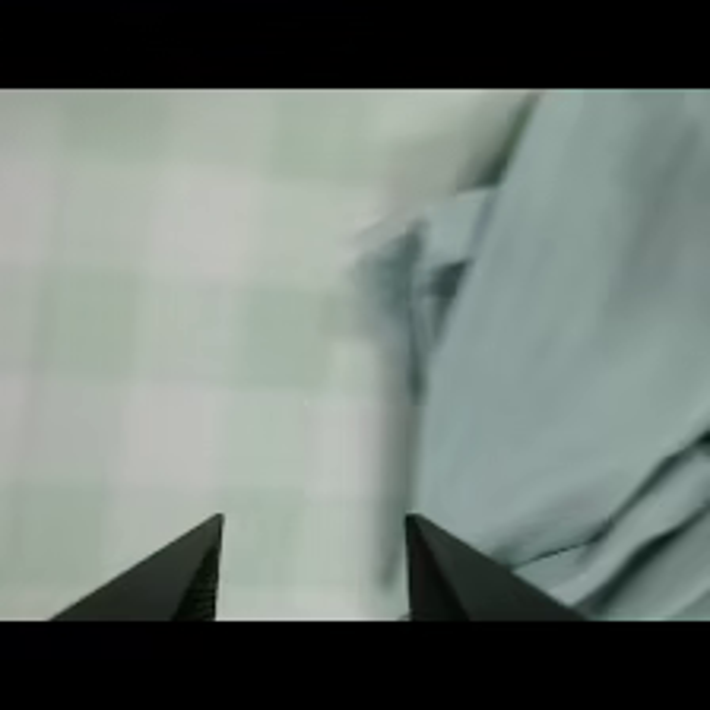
distance camera to pixel (286,312):
304 mm
pixel (194,191) depth:
293 mm
pixel (147,331) distance to camera:
295 mm
pixel (144,572) camera distance:
153 mm
estimated 3D distance, pixel (286,312) to pixel (359,388):
45 mm
estimated 3D distance, pixel (144,572) to pixel (194,191):
184 mm
